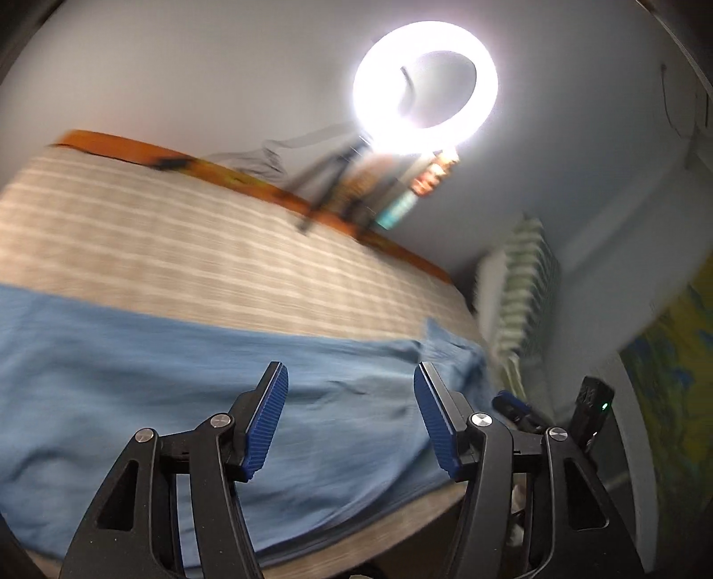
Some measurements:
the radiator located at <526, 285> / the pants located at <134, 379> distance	0.970 m.
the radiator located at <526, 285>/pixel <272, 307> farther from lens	The radiator located at <526, 285>.
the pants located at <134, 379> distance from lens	0.162 m.
